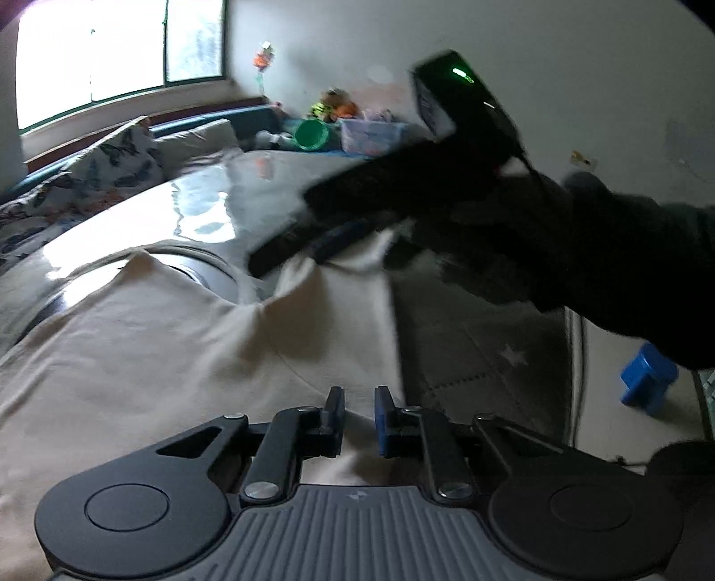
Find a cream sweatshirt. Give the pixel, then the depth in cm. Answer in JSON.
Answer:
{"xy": [179, 340], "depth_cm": 20.9}

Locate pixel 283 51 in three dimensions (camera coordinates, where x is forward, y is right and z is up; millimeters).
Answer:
(1972, -614, 2094)

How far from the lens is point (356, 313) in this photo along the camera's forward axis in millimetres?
239

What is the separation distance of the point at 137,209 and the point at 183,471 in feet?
1.71

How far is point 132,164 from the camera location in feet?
4.34

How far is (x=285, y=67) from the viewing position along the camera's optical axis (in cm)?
205.7

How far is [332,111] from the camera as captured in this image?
6.660 ft

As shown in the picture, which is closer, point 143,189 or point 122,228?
point 122,228

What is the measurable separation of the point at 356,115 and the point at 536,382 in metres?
2.32

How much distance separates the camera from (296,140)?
199.9 cm

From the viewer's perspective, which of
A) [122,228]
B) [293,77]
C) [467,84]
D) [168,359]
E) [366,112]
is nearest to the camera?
[467,84]

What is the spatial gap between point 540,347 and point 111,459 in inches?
11.38

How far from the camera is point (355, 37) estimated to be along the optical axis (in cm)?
169.1

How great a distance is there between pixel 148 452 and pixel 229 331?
0.515 ft

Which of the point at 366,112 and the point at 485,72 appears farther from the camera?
the point at 366,112

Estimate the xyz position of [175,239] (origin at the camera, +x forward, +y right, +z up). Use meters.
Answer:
(0.333, -0.212, 0.086)

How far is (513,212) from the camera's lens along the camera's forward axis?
0.17 m

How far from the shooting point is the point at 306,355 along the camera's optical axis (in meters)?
0.20
